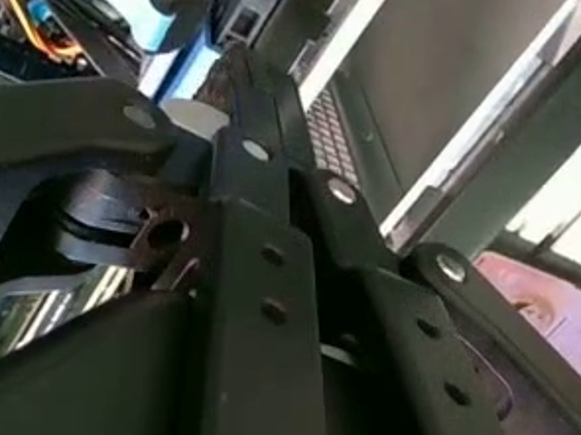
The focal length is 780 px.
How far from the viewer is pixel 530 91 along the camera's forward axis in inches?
8.10

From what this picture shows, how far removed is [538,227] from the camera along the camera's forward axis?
1.498ft

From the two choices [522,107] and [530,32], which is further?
[530,32]

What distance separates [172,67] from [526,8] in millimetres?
111

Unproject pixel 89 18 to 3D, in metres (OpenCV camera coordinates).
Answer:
(-0.075, -0.074, 0.281)

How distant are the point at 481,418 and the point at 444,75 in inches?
8.18

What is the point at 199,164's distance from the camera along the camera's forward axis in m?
0.118

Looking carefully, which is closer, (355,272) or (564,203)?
(355,272)

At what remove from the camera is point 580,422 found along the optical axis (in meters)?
0.104

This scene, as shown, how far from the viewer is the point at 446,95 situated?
0.898 feet

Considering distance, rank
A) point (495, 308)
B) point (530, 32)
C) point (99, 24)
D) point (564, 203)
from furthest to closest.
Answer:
point (564, 203), point (99, 24), point (530, 32), point (495, 308)

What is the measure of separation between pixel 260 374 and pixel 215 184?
3.8 centimetres

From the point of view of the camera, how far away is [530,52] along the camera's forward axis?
202 mm

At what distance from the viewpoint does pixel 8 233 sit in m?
0.104

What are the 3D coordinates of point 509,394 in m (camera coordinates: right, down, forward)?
(0.029, 0.024, 0.111)

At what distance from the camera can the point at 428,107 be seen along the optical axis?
28.3cm

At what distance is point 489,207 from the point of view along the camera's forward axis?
0.220m

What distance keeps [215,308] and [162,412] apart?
0.012 meters

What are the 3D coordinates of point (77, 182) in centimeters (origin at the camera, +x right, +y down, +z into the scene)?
(-2.9, -0.5, 10.4)

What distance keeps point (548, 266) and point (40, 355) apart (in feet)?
1.408

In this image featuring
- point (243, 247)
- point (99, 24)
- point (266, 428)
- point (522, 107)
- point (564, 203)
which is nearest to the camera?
point (266, 428)

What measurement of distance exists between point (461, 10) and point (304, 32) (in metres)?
0.100

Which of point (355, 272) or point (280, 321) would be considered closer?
point (280, 321)
